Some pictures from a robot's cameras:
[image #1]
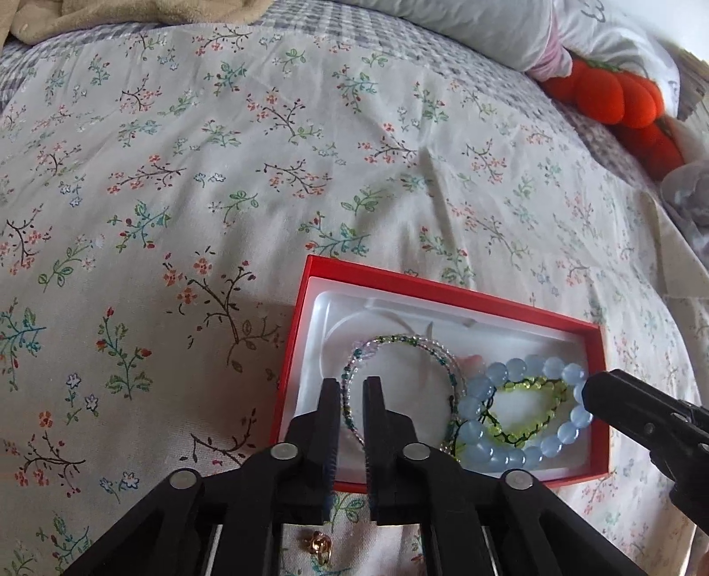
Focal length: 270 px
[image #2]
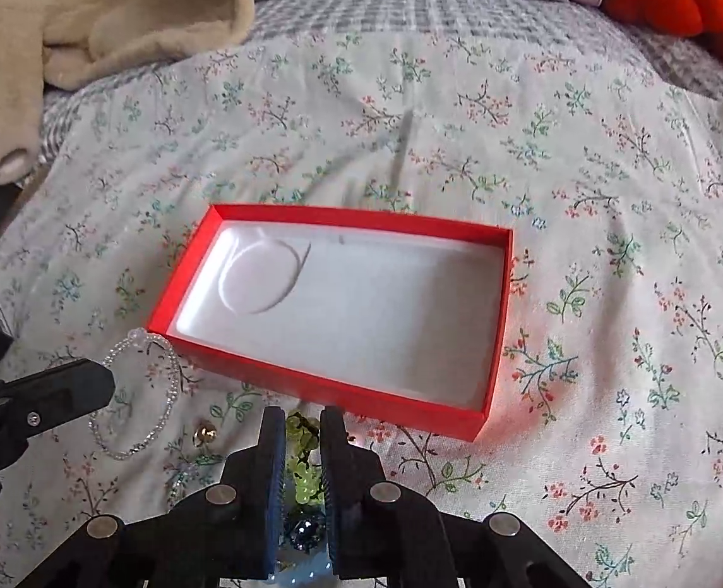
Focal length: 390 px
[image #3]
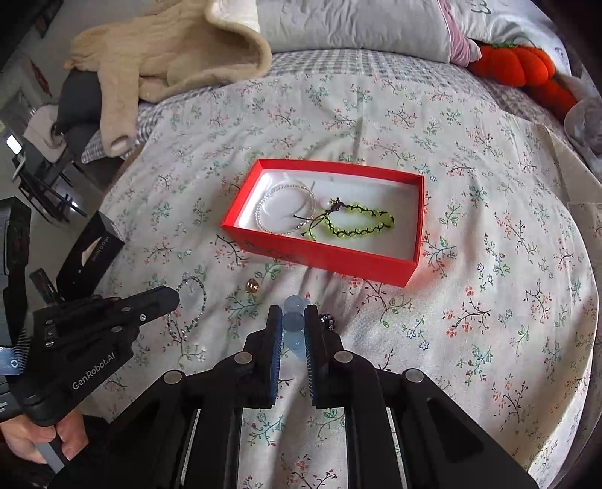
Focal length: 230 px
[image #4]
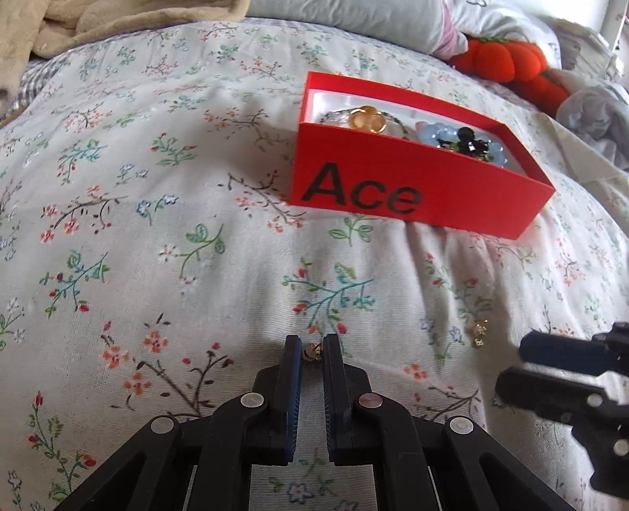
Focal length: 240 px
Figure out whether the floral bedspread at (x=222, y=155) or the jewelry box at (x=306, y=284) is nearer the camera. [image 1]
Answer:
jewelry box
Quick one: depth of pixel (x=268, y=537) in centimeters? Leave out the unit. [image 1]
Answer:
4.8
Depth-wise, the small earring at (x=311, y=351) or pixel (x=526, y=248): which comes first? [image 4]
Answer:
small earring at (x=311, y=351)
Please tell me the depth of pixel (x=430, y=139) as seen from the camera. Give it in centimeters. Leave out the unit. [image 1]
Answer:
30.5
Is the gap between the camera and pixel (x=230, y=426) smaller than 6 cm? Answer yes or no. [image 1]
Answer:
no
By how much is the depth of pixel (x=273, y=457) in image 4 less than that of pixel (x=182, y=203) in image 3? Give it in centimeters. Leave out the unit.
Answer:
25.5
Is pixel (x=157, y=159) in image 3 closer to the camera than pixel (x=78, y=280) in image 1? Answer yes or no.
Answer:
no
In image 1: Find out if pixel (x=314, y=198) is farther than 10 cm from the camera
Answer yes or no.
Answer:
yes
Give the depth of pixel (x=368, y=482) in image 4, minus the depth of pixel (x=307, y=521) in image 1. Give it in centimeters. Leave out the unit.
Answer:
2.4
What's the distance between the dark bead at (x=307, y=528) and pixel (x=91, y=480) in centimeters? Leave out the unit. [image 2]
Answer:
15.9
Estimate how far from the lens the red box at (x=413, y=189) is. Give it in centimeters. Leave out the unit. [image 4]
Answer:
16.3
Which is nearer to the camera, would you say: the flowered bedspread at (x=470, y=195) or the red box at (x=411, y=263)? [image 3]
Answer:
red box
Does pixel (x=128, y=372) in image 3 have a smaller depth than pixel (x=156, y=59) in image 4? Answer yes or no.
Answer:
yes
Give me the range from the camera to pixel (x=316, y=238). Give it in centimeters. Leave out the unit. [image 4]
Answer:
16.1
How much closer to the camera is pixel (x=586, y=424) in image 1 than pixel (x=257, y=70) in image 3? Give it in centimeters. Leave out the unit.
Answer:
26.5
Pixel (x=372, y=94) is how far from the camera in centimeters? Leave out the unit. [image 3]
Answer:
33.1
